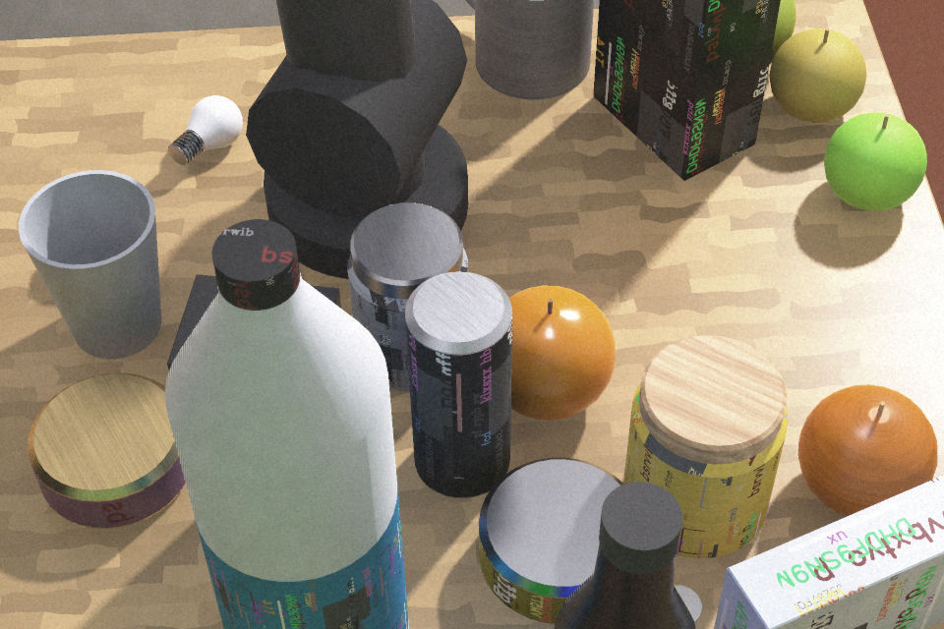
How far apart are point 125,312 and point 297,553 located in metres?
0.30

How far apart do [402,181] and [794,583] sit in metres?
0.32

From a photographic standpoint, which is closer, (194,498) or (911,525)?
(194,498)

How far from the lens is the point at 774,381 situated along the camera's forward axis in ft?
2.59

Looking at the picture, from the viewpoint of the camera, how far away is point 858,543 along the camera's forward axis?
0.75m

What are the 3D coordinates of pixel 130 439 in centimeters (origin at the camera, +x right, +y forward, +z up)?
(-18.3, 85.2, -6.7)

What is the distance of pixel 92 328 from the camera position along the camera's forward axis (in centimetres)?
90.5

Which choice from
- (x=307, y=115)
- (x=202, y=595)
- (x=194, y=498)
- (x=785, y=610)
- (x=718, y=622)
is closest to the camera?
(x=194, y=498)

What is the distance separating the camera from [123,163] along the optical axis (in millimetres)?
1038

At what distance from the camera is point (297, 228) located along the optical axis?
95.4 cm

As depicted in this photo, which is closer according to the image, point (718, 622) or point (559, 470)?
point (718, 622)

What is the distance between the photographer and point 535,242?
989mm

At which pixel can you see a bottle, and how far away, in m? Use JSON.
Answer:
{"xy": [288, 447], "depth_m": 0.595}

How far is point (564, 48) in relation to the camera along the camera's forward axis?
41.16 inches

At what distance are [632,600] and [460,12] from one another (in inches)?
34.88

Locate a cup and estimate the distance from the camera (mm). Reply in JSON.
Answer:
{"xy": [91, 232], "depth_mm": 928}

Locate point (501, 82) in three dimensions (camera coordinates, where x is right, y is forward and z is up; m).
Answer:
(0.020, 1.070, 0.157)

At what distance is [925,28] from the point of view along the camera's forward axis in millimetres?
2404

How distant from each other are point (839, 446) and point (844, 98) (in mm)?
295
